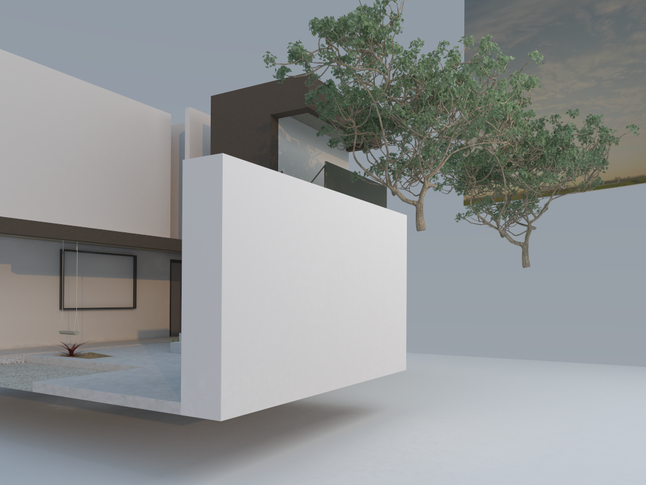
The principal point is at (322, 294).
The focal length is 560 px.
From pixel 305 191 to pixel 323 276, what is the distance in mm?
1000

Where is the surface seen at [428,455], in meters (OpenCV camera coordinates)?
(1.16, 1.77, 6.14)

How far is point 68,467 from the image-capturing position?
5633mm

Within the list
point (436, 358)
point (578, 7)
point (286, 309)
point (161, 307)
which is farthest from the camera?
point (578, 7)

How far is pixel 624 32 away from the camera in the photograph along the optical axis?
18511mm

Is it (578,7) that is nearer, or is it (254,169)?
(254,169)

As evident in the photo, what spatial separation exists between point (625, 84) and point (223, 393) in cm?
1907

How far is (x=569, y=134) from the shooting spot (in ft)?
46.6

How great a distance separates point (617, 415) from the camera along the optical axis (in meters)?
8.35

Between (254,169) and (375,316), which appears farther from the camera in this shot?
(375,316)

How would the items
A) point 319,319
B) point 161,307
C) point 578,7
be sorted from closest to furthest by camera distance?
point 319,319
point 161,307
point 578,7

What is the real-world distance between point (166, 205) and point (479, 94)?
8.28 metres

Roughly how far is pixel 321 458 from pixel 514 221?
42.6ft

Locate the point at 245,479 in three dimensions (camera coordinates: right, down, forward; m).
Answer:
(-0.74, 1.75, 5.31)

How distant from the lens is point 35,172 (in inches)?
448

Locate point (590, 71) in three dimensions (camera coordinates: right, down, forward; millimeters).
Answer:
(9276, -7774, 19337)

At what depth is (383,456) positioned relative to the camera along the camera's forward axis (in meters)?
6.10

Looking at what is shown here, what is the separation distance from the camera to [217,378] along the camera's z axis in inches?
194

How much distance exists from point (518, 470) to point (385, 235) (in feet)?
11.8

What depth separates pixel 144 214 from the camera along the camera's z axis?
1379 cm

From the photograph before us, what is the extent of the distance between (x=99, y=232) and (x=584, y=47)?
17.8m

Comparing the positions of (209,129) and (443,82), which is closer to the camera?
(443,82)

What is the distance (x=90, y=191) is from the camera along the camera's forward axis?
40.9ft
